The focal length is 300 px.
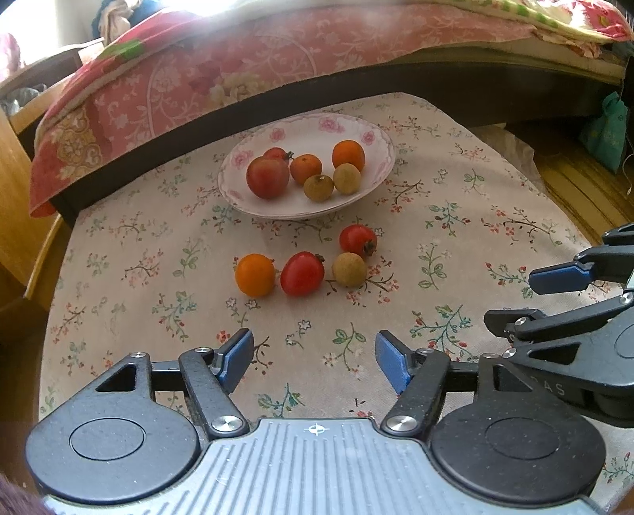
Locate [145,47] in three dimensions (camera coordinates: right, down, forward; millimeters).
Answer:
(-225, -290, 260)

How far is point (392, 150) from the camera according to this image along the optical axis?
266 mm

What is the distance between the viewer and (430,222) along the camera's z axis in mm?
250

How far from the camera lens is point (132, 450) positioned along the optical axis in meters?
0.040

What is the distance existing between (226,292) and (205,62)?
0.320 m

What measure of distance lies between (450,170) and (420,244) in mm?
112

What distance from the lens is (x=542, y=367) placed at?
83 millimetres

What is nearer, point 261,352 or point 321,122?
point 261,352

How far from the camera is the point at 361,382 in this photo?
184 millimetres

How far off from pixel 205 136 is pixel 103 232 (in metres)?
0.200

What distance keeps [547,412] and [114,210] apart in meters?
0.469

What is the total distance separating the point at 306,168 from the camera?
0.921 feet

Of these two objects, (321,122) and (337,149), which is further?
(321,122)

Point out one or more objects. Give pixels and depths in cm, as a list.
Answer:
- bedspread (222, 60): 31.9 cm

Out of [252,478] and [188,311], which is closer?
[252,478]

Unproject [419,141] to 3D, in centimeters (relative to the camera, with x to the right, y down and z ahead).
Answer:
(12.7, -15.6, 32.7)

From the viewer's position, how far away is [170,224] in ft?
1.004

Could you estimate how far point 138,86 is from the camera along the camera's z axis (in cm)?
30.3
